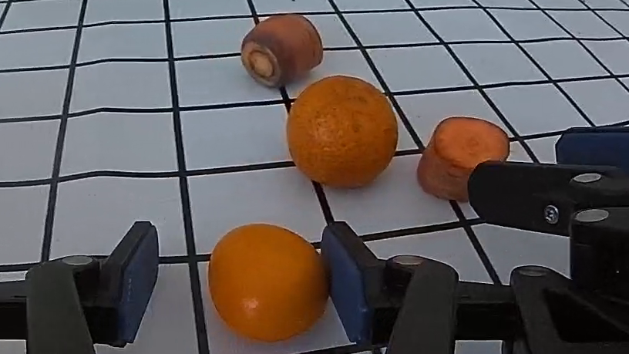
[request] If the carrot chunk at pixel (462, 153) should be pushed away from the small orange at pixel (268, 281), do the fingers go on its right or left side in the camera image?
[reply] left
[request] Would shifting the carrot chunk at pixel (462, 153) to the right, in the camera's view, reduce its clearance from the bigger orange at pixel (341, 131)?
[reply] no
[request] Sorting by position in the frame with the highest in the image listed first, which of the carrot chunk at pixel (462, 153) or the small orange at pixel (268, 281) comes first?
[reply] the carrot chunk
